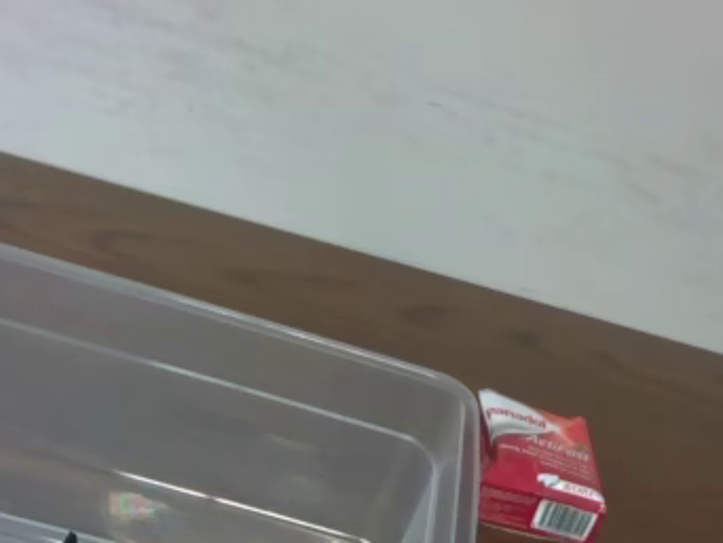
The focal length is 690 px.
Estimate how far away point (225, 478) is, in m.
0.31
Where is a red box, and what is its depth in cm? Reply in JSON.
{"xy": [538, 467], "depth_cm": 36.2}
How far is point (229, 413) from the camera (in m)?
0.28
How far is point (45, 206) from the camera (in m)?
0.51
